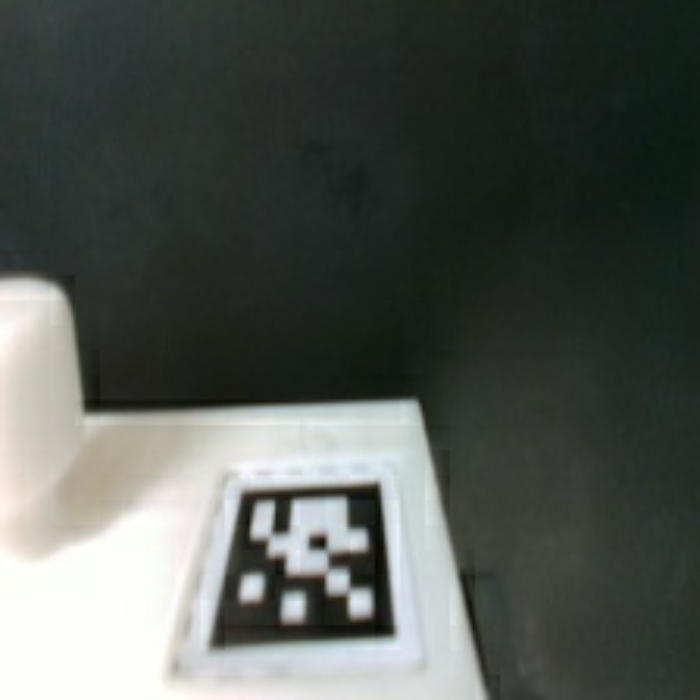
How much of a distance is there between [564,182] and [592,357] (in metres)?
0.021

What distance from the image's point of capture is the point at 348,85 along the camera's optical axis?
0.090 meters

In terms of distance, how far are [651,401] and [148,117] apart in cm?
10.4

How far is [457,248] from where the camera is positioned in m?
0.096

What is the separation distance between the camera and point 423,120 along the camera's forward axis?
3.61 inches

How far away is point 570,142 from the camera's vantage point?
0.093 metres

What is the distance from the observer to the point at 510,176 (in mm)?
94

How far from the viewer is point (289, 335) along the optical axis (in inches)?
3.84

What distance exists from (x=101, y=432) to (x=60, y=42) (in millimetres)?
40

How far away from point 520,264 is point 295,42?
0.049 metres

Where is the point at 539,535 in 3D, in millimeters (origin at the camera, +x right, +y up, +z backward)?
(40, -23, -107)

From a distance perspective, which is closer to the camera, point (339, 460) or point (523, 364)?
point (339, 460)

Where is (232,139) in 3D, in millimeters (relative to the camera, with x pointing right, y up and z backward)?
(-23, 21, -91)

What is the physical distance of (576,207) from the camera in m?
0.095

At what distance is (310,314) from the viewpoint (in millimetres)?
97

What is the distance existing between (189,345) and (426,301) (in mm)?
47

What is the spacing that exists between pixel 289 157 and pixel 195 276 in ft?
0.073

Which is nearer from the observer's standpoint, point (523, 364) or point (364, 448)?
point (364, 448)

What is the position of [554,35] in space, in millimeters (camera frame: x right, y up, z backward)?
(36, 31, -90)

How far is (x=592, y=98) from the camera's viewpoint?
9.2cm
